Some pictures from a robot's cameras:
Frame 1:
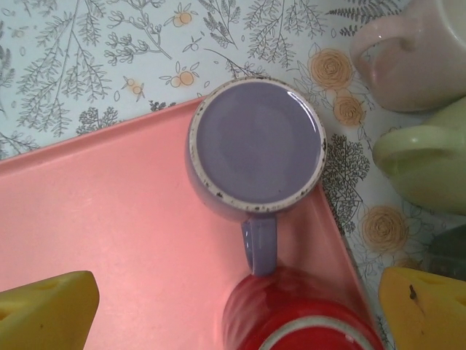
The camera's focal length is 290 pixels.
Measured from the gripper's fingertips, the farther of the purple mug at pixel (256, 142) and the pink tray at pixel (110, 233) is the pink tray.
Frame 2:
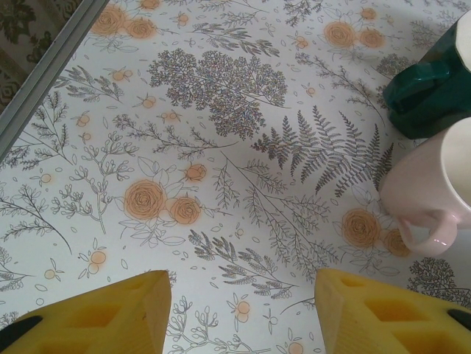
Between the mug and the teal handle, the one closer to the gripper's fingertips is the mug.
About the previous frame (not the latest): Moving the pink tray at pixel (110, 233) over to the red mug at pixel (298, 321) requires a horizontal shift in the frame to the right.
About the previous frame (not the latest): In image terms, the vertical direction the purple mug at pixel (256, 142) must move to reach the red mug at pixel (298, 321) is down.
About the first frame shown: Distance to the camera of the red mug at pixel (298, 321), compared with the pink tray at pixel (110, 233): closer.
